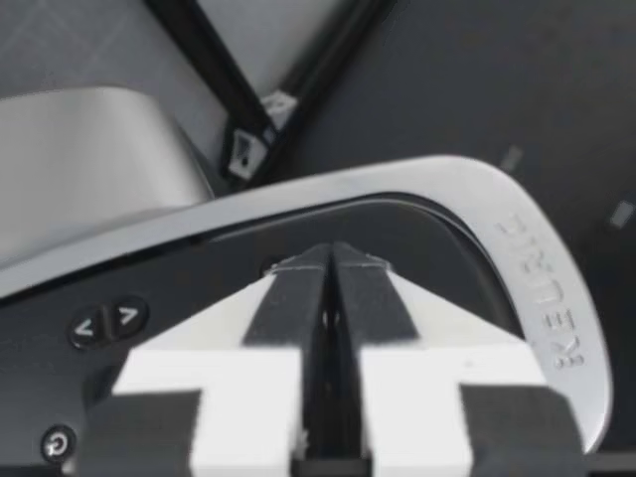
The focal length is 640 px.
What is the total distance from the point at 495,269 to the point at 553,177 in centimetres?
31.0

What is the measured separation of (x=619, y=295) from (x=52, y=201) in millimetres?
368

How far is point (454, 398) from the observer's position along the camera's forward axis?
6.1 centimetres

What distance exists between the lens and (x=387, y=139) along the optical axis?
48.5cm

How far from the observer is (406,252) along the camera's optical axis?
0.548 ft

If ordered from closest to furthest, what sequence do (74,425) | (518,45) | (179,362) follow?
1. (179,362)
2. (74,425)
3. (518,45)

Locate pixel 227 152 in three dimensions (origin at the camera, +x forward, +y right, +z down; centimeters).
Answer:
(48.6, -8.5, -6.4)

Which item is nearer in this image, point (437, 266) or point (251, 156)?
point (437, 266)

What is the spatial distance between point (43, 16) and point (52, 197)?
142 mm

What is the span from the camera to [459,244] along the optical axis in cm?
16.9

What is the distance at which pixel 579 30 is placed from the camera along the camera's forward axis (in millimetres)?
472

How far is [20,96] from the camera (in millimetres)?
206

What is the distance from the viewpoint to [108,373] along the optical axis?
0.526 ft

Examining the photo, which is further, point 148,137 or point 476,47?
point 476,47

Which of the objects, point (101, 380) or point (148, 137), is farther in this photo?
point (148, 137)

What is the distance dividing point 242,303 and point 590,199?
0.407 metres

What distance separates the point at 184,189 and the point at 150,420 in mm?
147

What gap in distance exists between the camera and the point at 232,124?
0.470 metres

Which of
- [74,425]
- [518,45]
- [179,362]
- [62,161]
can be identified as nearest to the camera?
[179,362]

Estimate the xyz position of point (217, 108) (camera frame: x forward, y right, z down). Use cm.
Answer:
(44.0, -8.4, -8.8)

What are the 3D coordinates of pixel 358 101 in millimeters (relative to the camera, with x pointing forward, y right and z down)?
(496, 16, -104)

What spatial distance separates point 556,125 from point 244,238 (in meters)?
0.353

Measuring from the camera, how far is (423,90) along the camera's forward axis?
48.6cm
